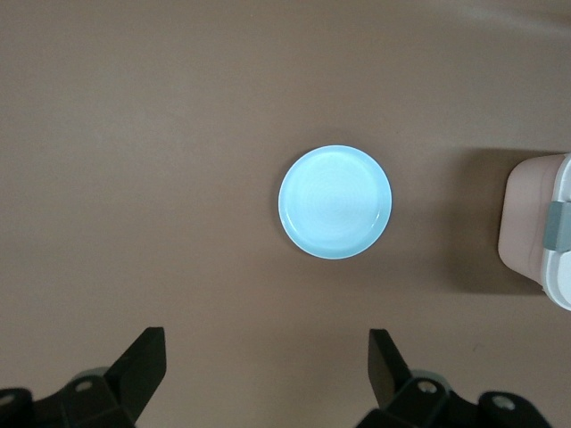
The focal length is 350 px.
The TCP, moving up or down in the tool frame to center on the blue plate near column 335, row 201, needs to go 0.054 metres up.
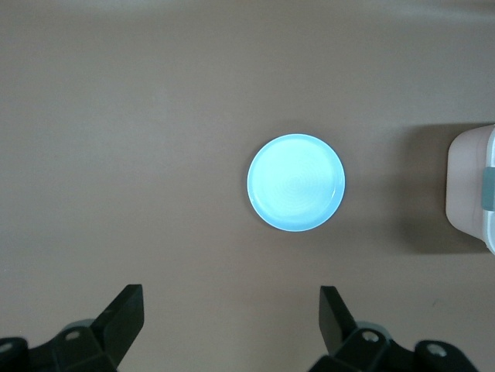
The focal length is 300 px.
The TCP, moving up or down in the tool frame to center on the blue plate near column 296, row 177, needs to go 0.047 metres up.
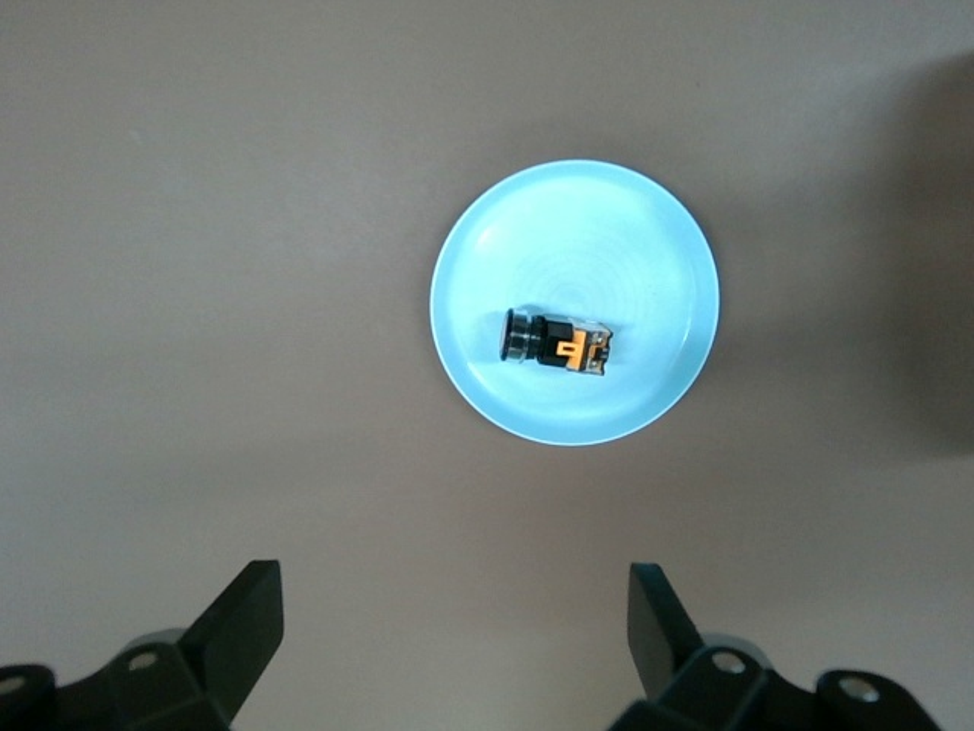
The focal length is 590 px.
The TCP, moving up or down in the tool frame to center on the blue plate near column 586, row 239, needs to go 0.129 metres up.
